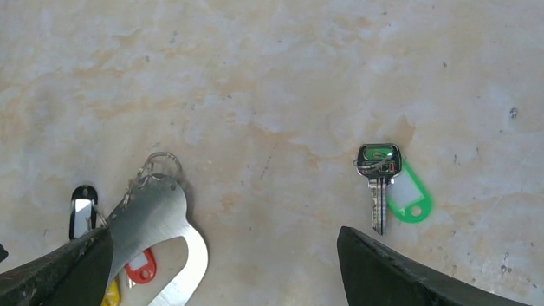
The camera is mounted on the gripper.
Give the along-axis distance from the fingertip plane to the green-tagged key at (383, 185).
Around 0.059 m forward.
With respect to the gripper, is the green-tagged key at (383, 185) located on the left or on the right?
The answer is right.
